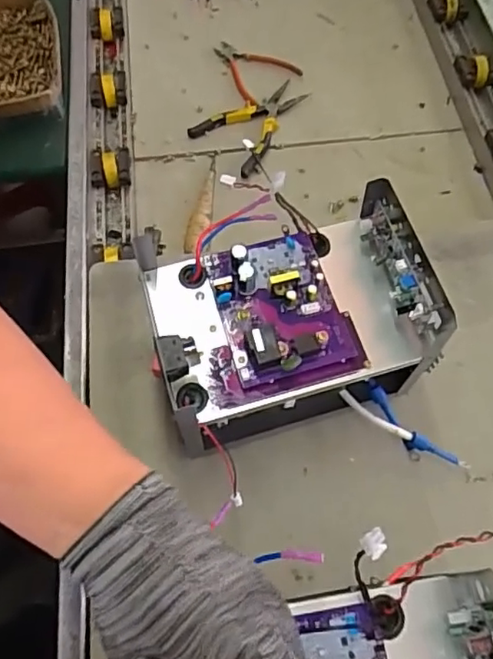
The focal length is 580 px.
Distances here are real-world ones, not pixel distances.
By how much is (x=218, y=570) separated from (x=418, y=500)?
0.35 metres

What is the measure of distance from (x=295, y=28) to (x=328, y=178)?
30.8 cm

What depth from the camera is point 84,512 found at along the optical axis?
1.009 ft

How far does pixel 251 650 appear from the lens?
0.28 metres

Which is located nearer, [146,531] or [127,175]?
[146,531]

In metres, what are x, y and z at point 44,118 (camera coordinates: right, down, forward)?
(-0.257, -0.269, 0.715)

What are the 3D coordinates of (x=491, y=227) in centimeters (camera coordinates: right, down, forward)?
(30.6, -12.7, 71.7)

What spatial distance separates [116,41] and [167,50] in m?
0.09

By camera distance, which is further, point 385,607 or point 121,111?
point 121,111

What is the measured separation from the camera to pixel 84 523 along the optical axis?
308 millimetres

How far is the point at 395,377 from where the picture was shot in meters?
0.59

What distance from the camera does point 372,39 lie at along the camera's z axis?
935 millimetres

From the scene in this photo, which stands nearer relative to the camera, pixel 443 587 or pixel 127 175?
pixel 443 587

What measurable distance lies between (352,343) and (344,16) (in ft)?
2.42

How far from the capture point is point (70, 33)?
2.816 feet

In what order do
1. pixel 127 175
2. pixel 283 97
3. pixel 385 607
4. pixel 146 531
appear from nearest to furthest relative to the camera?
pixel 146 531, pixel 385 607, pixel 127 175, pixel 283 97

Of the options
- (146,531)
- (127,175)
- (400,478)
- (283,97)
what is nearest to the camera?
(146,531)

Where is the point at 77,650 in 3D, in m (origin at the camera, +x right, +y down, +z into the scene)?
(-0.142, 0.266, 0.525)

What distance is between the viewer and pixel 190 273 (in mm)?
527

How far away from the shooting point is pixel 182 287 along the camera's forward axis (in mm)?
525

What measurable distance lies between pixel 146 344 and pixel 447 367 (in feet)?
1.07

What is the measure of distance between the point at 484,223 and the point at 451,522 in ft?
1.17

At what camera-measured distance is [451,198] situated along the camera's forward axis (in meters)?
0.82
